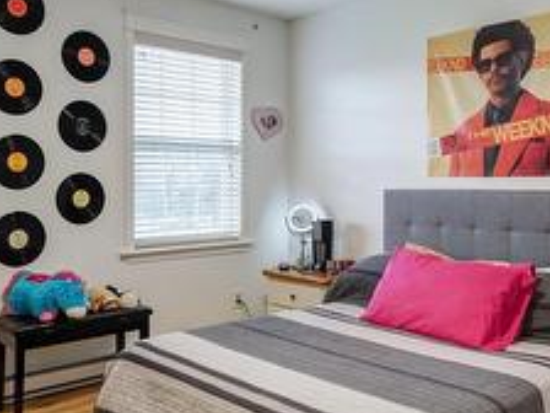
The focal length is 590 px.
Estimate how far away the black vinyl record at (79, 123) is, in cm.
351.4
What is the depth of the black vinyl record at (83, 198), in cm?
352.3
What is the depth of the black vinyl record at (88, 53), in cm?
351.5
